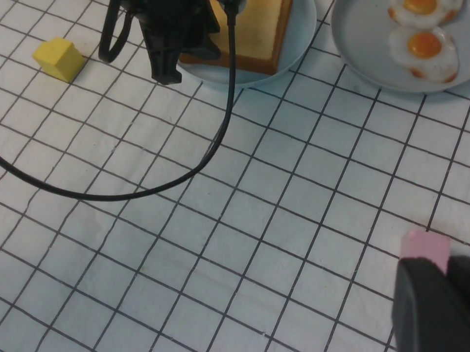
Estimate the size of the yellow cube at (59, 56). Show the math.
Actual span ≈ 4.8 cm
Endpoints: (47, 73), (71, 42)
Span in pixels = √((71 - 47)² + (73 - 42)²) = 39 px
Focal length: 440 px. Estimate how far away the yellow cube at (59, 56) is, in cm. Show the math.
Depth = focal length · actual span / span in pixels = 440 · 4.8 / 39 = 54.2 cm
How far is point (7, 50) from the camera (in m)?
0.564
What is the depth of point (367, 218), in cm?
44.7
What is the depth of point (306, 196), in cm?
46.1
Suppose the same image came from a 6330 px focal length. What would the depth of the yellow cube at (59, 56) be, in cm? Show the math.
Depth = focal length · actual span / span in pixels = 6330 · 4.8 / 39 = 779.1 cm
